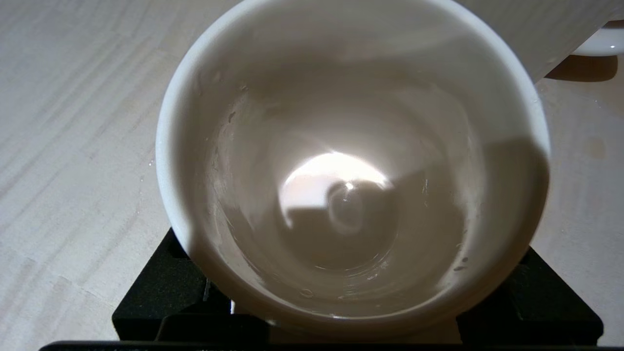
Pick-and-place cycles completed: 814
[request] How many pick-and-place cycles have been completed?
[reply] 814 pick-and-place cycles have been completed.
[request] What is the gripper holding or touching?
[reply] A white cup
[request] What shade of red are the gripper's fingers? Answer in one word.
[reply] Black
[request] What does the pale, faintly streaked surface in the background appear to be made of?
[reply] It appears to be made of wood or a wood-look material.
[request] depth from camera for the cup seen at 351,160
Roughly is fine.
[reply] The depth is 13 cm.
